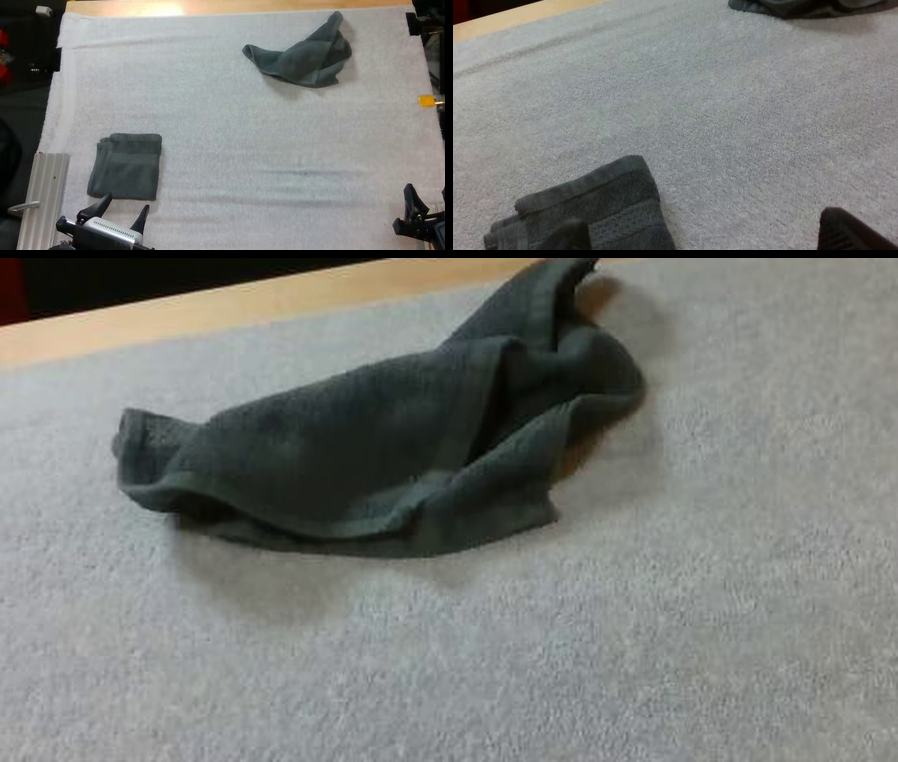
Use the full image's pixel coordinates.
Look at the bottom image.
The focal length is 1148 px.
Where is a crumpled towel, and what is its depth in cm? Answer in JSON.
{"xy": [378, 449], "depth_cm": 49.9}
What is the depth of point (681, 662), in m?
0.42
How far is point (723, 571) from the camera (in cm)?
44.9
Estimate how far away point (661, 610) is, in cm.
44.0
